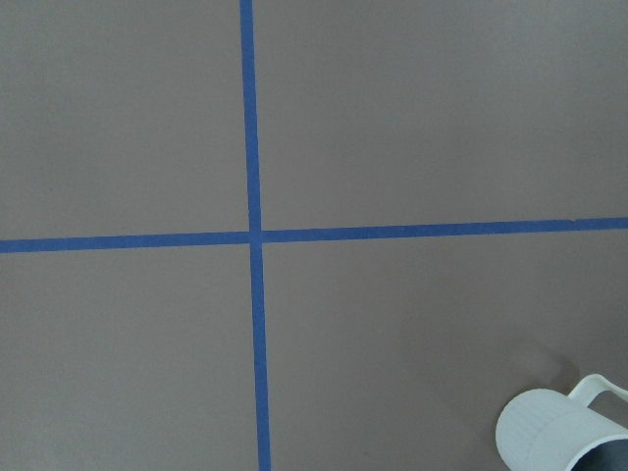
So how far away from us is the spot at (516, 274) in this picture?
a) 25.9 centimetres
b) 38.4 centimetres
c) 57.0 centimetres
b
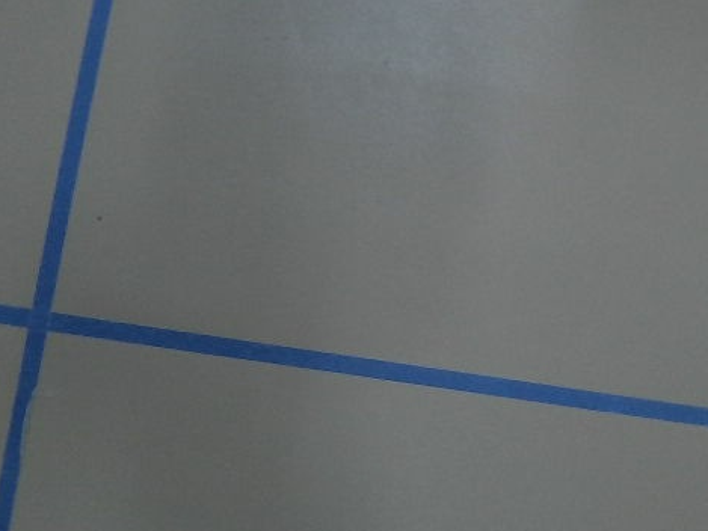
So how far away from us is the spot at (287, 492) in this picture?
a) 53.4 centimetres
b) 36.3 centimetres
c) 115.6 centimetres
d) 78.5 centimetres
b
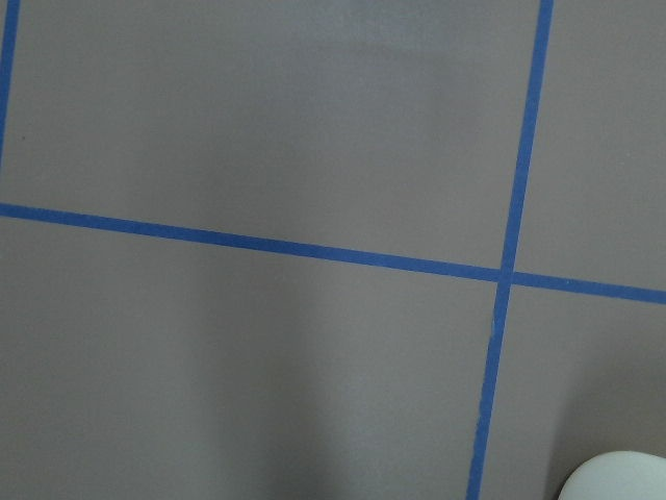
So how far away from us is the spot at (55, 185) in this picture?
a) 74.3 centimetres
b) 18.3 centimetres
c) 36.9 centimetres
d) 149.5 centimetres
c
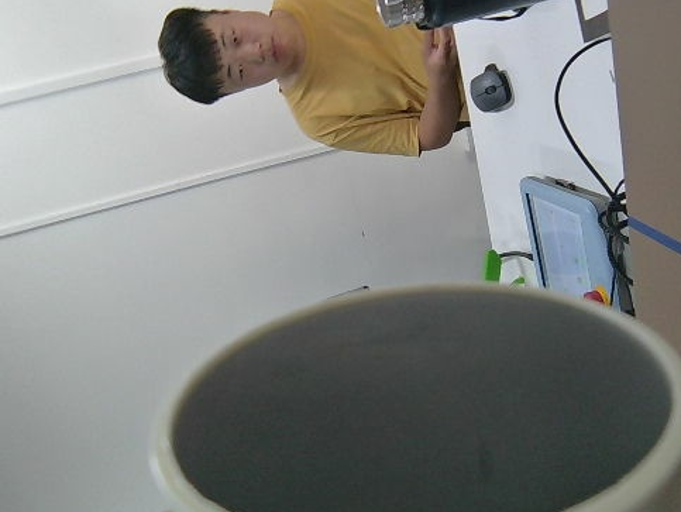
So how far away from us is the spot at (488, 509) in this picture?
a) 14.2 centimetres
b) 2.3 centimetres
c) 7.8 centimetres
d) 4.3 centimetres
a
